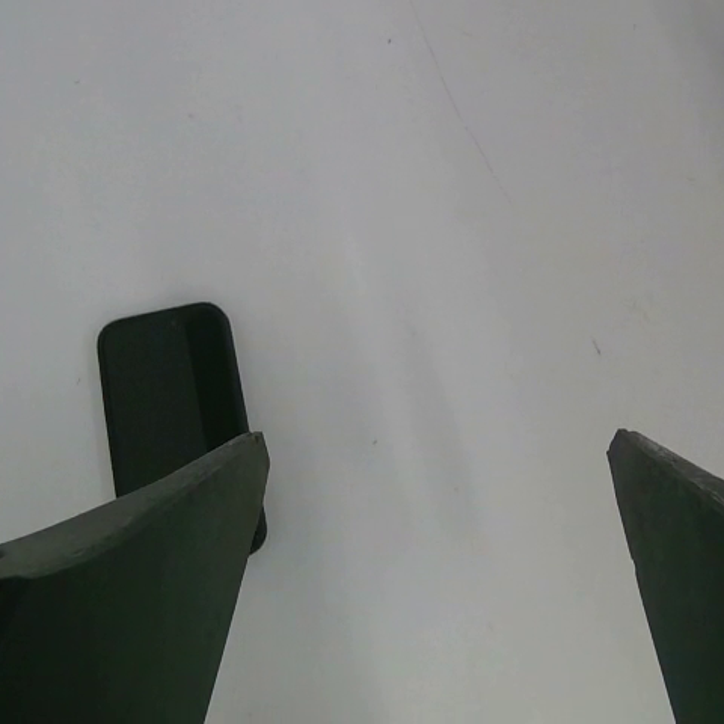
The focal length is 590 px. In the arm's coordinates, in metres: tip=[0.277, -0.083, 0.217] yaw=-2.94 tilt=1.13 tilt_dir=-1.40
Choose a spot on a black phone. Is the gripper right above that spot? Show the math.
Black phone: pixel (166, 362)
Spot straight below the gripper: (420, 489)
Gap right in the image ≈ -0.148 m
Gap up in the image ≈ 0.071 m
Image right, in the arm's axes = (cos(yaw), sin(yaw)) = (cos(-2.94), sin(-2.94)) = (-0.980, -0.200)
Image up, in the arm's axes = (-sin(yaw), cos(yaw)) = (0.200, -0.980)
Move = gap right * image right + gap up * image up = -0.148 * (-0.980, -0.200) + 0.071 * (0.200, -0.980) = (0.159, -0.040) m
Target = tip + move = (0.277, -0.083) + (0.159, -0.040) = (0.436, -0.123) m
Length of the move = sqrt(0.159^2 + (-0.040)^2) = 0.164 m
Lined up (within 0.02 m)? 0.164 >= 0.02, so no
